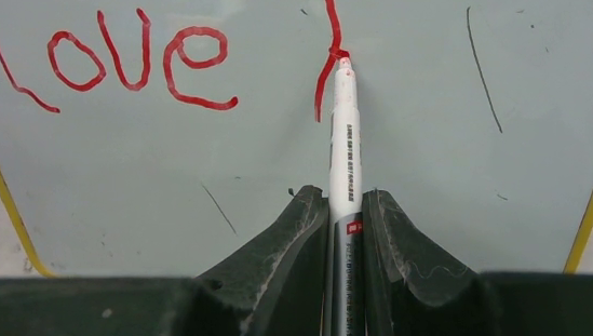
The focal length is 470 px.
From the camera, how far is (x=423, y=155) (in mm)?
202

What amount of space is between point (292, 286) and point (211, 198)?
17.7 centimetres

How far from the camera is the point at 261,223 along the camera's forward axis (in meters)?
0.248

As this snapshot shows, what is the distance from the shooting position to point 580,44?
15.7 centimetres

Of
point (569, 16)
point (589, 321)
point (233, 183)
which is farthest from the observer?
point (233, 183)

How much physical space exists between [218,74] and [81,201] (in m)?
0.114

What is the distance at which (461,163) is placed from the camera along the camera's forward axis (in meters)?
0.199

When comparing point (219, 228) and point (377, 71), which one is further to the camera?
point (219, 228)

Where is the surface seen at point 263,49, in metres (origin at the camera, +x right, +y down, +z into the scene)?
(-0.013, -0.048, 0.191)

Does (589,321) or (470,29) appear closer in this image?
(589,321)

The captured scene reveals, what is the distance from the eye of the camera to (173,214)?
256 millimetres

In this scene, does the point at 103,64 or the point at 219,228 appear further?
the point at 219,228

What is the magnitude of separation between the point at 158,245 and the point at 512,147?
0.192 metres

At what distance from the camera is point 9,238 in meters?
0.351

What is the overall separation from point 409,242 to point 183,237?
0.624ft

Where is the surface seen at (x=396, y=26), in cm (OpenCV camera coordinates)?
(3.8, -5.4, 17.2)

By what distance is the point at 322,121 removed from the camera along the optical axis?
205 millimetres

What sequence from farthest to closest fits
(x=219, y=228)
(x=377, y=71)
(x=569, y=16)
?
(x=219, y=228)
(x=377, y=71)
(x=569, y=16)

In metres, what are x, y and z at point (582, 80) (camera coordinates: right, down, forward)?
(0.109, -0.033, 0.164)

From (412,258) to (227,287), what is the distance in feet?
0.112

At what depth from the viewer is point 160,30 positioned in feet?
0.643

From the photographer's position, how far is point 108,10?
19.5 centimetres

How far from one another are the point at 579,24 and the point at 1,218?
0.379 m
